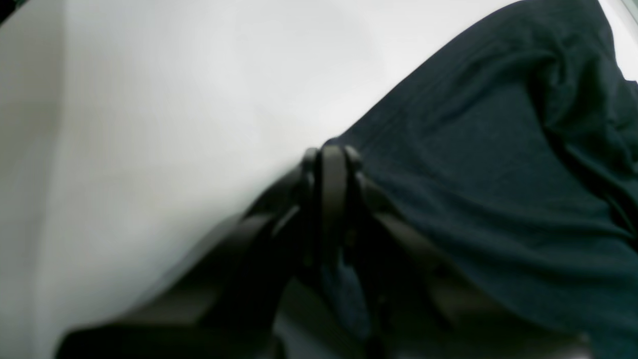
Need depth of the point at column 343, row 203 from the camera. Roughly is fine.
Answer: approx. 10 centimeters
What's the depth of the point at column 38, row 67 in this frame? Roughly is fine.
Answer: approx. 15 centimeters
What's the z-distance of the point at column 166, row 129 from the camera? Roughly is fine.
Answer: approx. 15 centimeters
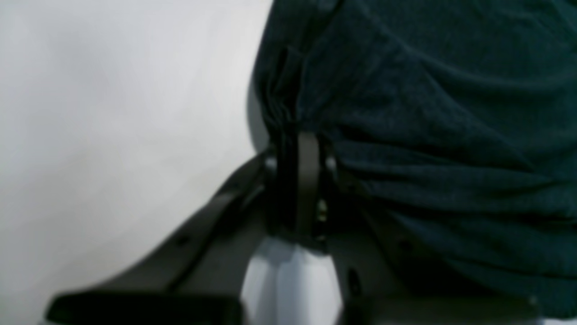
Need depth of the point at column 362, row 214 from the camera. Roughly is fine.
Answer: approx. 7 centimeters
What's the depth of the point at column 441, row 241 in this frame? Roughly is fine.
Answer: approx. 13 centimeters
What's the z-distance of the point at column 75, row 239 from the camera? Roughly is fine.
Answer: approx. 9 centimeters
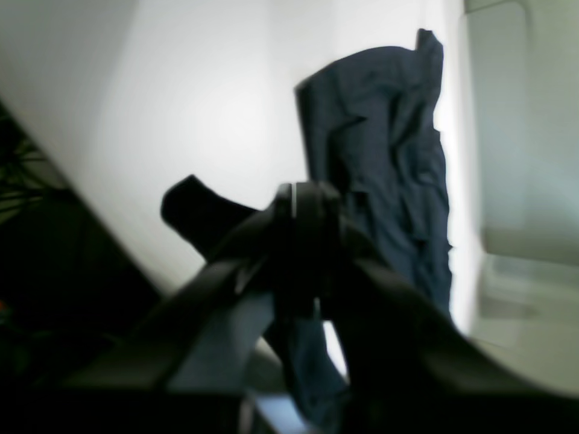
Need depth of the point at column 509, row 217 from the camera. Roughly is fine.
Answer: approx. 85 centimeters
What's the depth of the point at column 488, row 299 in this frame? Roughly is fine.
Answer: approx. 99 centimeters
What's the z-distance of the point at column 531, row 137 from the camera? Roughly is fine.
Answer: approx. 72 centimeters
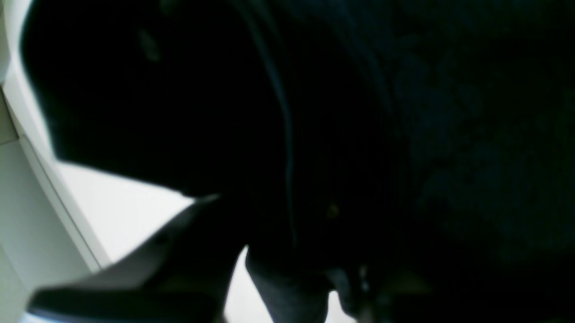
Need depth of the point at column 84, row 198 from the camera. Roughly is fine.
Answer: approx. 29 centimeters
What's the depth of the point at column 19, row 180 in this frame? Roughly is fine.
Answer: approx. 38 centimeters
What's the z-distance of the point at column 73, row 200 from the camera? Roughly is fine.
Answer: approx. 31 centimeters
